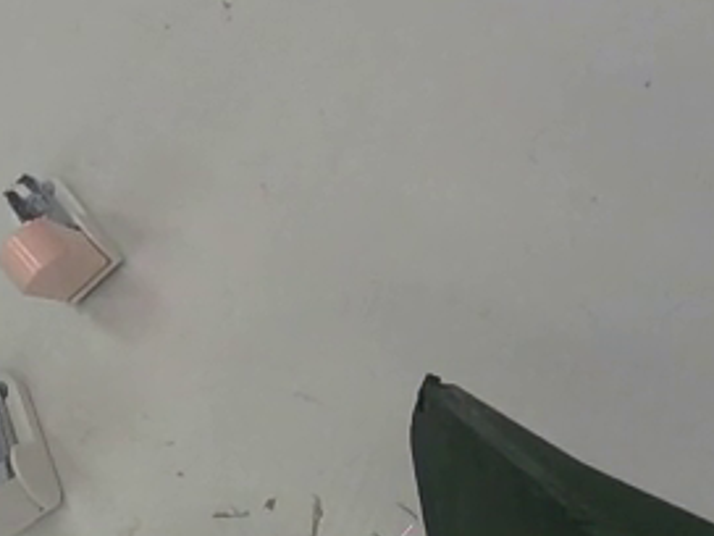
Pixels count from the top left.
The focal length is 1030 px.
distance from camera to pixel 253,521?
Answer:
326 millimeters
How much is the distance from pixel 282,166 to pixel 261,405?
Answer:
91 millimeters
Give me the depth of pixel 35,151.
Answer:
425 millimeters
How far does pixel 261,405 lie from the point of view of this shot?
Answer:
341 millimeters
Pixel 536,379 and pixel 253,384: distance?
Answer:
92 millimeters
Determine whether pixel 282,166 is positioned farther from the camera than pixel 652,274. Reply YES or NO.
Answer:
YES
